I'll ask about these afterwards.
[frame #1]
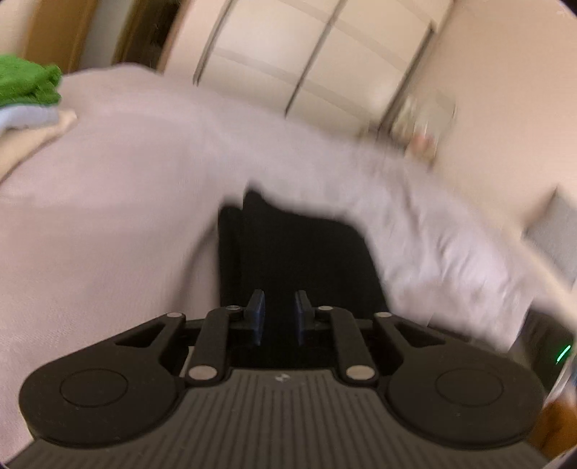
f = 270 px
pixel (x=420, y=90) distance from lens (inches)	84.5
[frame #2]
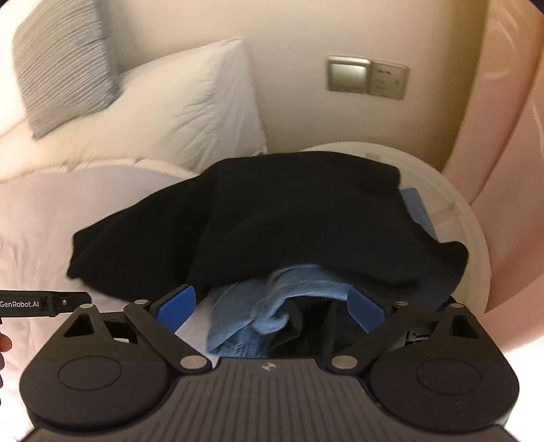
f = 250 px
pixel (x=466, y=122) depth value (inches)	13.5
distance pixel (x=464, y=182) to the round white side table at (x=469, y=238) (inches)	4.7
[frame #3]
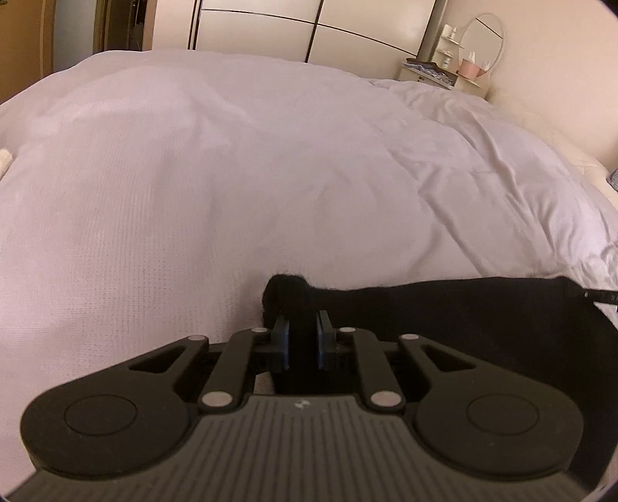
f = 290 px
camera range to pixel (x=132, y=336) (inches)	5.7
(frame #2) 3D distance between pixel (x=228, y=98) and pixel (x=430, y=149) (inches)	19.0
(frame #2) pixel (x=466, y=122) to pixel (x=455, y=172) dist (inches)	4.2
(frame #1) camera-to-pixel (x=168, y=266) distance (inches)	8.8
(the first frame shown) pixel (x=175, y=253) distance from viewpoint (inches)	9.5
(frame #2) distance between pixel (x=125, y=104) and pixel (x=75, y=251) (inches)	10.2
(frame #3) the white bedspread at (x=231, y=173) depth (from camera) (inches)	11.5
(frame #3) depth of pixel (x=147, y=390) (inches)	2.3
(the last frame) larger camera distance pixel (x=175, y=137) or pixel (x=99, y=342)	pixel (x=175, y=137)
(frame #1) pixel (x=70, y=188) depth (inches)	9.5
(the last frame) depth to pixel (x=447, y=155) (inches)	21.5
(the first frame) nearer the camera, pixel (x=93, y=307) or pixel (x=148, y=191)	pixel (x=93, y=307)
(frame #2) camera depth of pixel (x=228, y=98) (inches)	16.1
